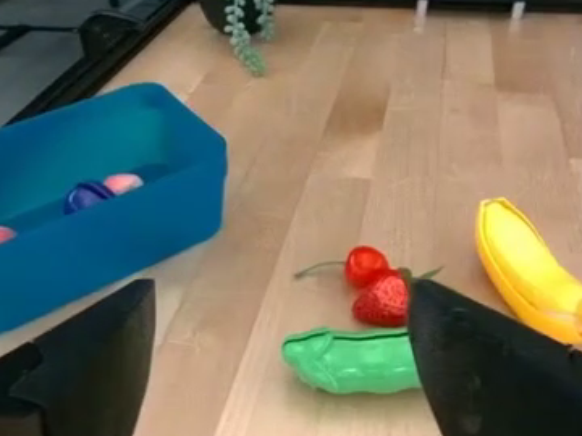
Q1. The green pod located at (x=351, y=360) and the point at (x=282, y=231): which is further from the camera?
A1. Probably the point at (x=282, y=231).

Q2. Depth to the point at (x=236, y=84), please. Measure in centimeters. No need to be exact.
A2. I'd estimate 52 cm.

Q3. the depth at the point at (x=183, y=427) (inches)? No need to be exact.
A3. Its depth is about 10 in.

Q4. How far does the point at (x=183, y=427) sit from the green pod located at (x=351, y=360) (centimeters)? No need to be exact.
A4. It's about 8 cm.

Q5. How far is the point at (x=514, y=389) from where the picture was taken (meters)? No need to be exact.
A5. Maybe 0.08 m.

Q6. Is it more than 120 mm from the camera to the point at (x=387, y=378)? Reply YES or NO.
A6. YES

